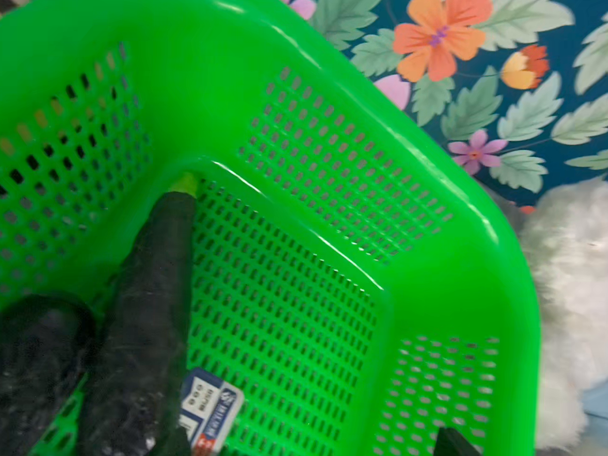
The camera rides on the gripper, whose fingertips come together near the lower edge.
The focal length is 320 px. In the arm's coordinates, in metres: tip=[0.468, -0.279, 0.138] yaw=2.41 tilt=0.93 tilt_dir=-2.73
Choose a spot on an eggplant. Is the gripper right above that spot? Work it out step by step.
Eggplant: at (131, 391)
Where the gripper would land: (228, 418)
Error right in the image ≈ -0.052 m
Error up in the image ≈ 0.014 m
Image right, in the arm's axes = (cos(yaw), sin(yaw)) = (cos(2.41), sin(2.41)) = (-0.744, 0.668)
Image up, in the arm's axes = (-sin(yaw), cos(yaw)) = (-0.668, -0.744)
Move = error right × image right + error up × image up = -0.052 × (-0.744, 0.668) + 0.014 × (-0.668, -0.744) = (0.029, -0.045) m
New position = tip + move = (0.468, -0.279) + (0.029, -0.045) = (0.497, -0.324) m
Length of the move = √(0.029² + (-0.045)²) = 0.054 m
Lined up (within 0.02 m)? 0.054 ≥ 0.02, so no
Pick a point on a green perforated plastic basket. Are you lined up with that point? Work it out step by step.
Green perforated plastic basket: at (367, 305)
Where the gripper would land: (228, 418)
Error right in the image ≈ 0.099 m
Error up in the image ≈ 0.071 m
Image right, in the arm's axes = (cos(yaw), sin(yaw)) = (cos(2.41), sin(2.41)) = (-0.744, 0.668)
Image up, in the arm's axes = (-sin(yaw), cos(yaw)) = (-0.668, -0.744)
Move = error right × image right + error up × image up = 0.099 × (-0.744, 0.668) + 0.071 × (-0.668, -0.744) = (-0.121, 0.013) m
New position = tip + move = (0.468, -0.279) + (-0.121, 0.013) = (0.347, -0.266) m
Length of the move = √((-0.121)² + 0.013²) = 0.122 m
Lined up (within 0.02 m)? 0.122 ≥ 0.02, so no
